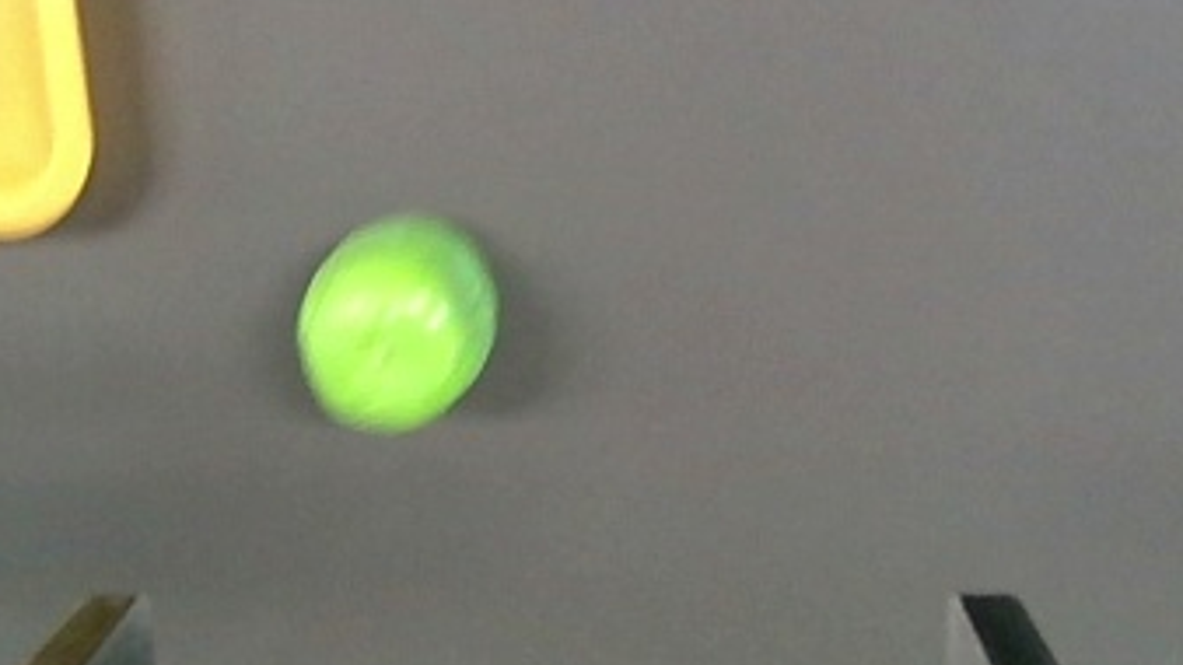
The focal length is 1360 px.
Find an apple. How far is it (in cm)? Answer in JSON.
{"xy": [400, 327], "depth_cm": 49.2}
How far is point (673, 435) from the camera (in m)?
0.569
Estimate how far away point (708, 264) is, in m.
0.554
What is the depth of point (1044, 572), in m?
0.580
